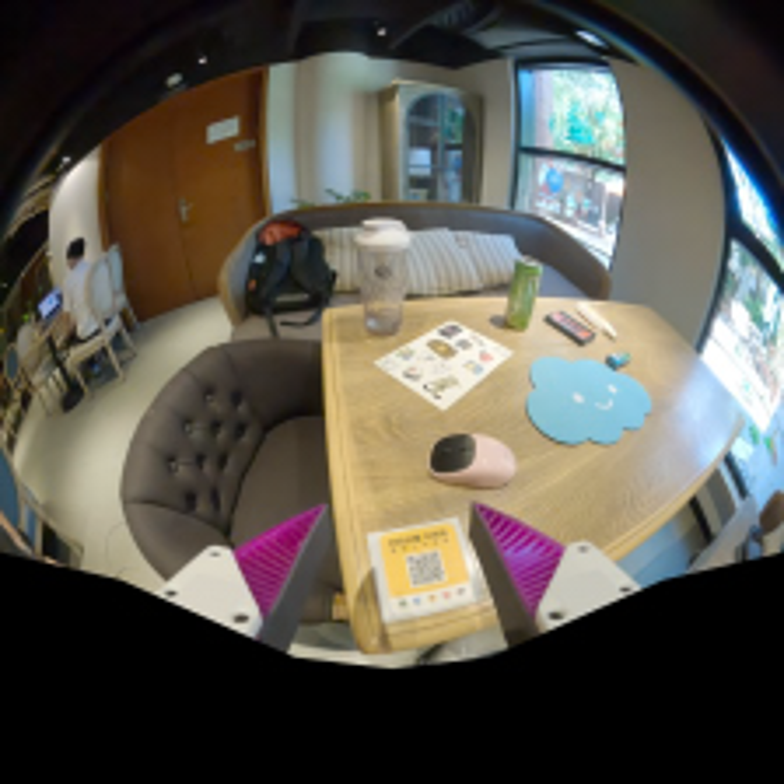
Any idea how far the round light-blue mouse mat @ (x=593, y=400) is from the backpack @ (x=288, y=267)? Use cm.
119cm.
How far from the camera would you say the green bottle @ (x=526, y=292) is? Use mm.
550mm.
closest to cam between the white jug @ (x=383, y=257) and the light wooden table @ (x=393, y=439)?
The light wooden table.
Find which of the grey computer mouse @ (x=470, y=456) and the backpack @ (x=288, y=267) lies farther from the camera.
The backpack.
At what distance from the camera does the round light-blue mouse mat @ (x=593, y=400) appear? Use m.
0.45m.
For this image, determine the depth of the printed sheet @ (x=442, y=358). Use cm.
53cm.
